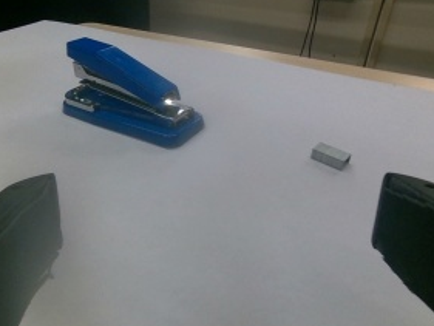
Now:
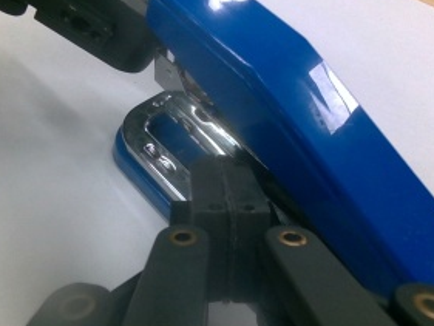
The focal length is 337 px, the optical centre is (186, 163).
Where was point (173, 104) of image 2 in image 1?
[83, 84]
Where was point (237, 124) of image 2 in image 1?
[100, 71]
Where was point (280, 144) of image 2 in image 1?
[111, 69]
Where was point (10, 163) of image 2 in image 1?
[17, 121]
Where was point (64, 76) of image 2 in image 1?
[35, 96]
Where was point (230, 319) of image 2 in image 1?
[114, 137]
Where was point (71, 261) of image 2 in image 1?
[50, 137]
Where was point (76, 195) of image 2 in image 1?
[49, 123]
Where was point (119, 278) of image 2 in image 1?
[70, 137]
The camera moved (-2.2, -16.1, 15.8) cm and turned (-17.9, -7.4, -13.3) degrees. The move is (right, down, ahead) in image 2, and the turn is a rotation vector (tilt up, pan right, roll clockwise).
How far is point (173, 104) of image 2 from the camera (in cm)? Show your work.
In image 1: (83, 84)
Lens distortion: small
With the camera's turn undone = (83, 84) rotated by (17.9, 7.4, 13.3) degrees = (154, -55)
Disparity in y = -55 - 104 = -159 px
Pixels from centre = -55 - 163 = -218 px
Depth = (focal length * move down - pixels from centre * move ahead) / disparity = (337 * (-16.1) - (-218) * 15.8) / (-159) = (-5425.7 - (-3444.4)) / (-159) = -1981.3 / (-159) = 12.5 cm
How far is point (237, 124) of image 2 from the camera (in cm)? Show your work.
In image 1: (100, 71)
Lens distortion: small
With the camera's turn undone = (100, 71) rotated by (17.9, 7.4, 13.3) degrees = (175, -68)
Disparity in y = -68 - 124 = -192 px
Pixels from centre = -68 - 163 = -231 px
Depth = (focal length * move down - pixels from centre * move ahead) / disparity = (337 * (-16.1) - (-231) * 15.8) / (-192) = (-5425.7 - (-3649.8)) / (-192) = -1775.9 / (-192) = 9.2 cm
